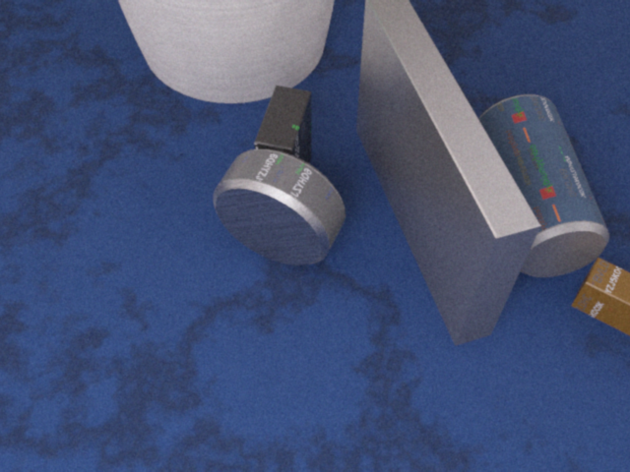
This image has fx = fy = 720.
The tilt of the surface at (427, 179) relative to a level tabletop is 90 degrees.
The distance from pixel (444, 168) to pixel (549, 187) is 9.8 cm.
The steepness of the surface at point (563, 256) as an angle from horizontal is 90 degrees.
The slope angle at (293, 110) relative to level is 0 degrees.
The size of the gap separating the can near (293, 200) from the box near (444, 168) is 4.6 cm.
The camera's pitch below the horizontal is 56 degrees.
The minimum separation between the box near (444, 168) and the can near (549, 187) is 2.8 cm.
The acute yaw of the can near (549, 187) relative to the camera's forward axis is 8 degrees.
